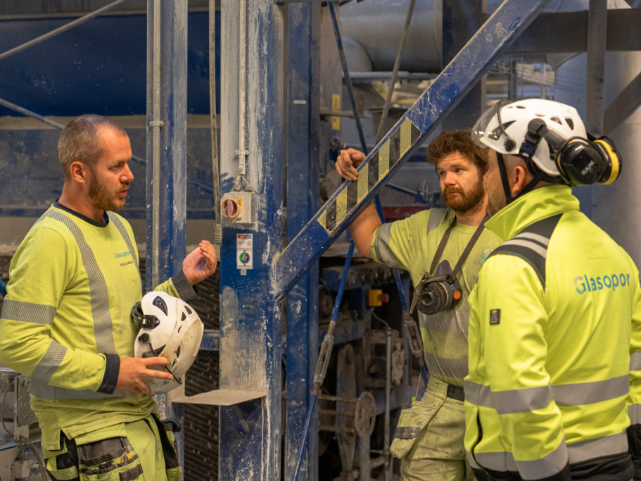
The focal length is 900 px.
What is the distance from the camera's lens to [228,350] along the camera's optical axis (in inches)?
151

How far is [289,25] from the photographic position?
4.22m

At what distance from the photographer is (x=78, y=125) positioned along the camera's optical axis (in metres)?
3.03

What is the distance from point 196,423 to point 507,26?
3183 mm

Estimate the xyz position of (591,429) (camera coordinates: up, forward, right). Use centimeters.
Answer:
(-52, 246, 74)

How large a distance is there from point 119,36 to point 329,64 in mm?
1519

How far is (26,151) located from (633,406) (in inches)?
195

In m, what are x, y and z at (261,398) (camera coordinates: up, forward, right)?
(-0.66, 3.76, -0.25)

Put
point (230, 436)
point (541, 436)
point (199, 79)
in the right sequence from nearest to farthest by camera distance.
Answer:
1. point (541, 436)
2. point (230, 436)
3. point (199, 79)

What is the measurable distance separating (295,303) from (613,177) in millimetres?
2217

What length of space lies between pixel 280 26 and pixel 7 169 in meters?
3.50

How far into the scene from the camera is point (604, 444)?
2.48m

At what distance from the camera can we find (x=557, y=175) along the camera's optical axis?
2.53 meters

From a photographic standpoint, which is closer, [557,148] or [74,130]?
[557,148]

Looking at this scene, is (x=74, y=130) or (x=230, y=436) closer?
(x=74, y=130)

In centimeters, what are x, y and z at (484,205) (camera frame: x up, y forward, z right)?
(14, 364, 66)

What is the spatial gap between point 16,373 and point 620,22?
449 centimetres

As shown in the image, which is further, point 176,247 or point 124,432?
point 176,247

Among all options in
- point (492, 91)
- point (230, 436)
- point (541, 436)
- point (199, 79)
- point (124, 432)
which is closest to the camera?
point (541, 436)

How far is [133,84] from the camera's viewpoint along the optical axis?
6100 millimetres

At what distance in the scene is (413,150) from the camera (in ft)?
11.1

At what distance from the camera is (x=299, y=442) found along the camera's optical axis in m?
4.49

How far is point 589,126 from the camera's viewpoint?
576 cm
